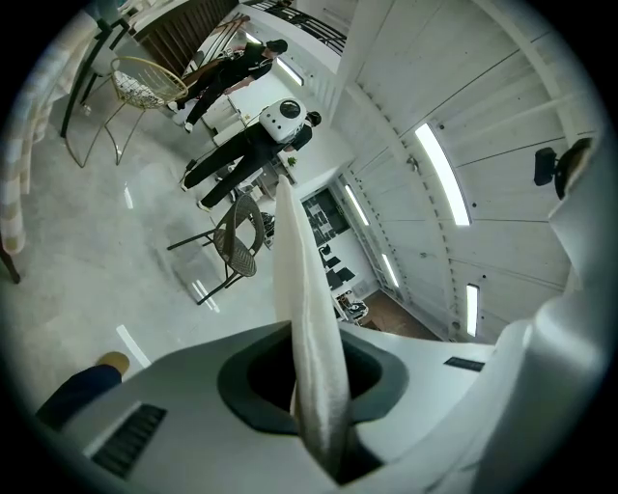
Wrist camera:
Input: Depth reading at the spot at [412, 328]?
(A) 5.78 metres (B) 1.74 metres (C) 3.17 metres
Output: C
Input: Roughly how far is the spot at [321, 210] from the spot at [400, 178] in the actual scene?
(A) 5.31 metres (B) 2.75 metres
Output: B
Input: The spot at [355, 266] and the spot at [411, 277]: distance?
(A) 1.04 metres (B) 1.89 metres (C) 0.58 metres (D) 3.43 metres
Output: B
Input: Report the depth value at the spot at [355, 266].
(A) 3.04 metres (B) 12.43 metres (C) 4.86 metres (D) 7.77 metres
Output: C
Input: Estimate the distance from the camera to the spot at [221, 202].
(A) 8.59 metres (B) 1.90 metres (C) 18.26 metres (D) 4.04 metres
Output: B
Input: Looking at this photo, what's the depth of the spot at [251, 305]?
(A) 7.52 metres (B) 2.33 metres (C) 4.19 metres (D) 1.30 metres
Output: D
